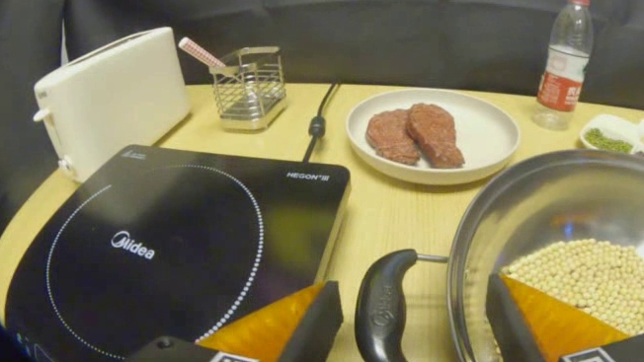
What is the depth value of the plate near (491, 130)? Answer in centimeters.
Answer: 36.2
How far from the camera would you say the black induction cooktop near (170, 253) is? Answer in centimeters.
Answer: 19.2
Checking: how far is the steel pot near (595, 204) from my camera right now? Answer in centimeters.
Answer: 19.1
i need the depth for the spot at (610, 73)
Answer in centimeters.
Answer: 37.4
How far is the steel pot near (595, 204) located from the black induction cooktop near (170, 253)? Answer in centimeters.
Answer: 33.0
